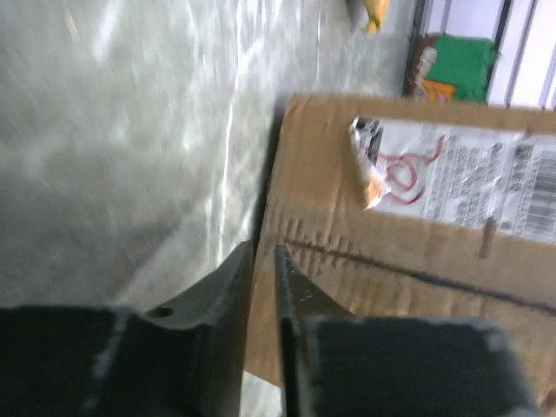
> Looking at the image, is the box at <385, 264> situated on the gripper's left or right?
right
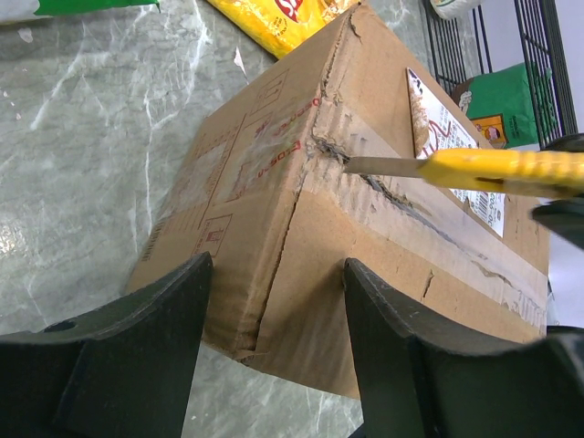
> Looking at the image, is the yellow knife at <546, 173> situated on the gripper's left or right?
right
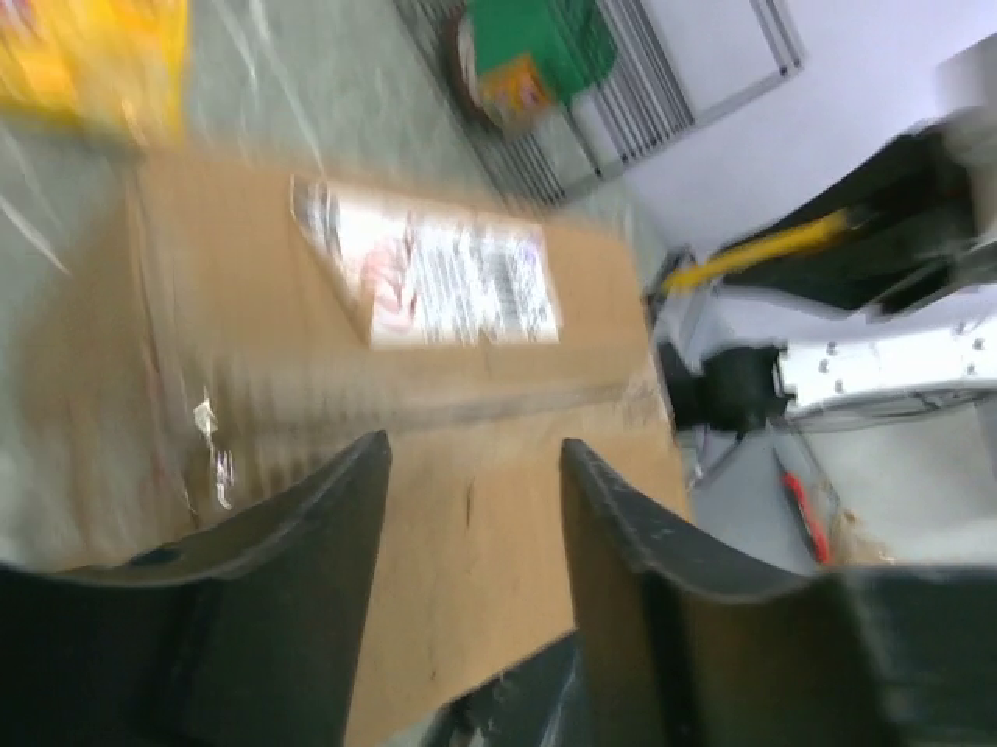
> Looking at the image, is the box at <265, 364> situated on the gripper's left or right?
left
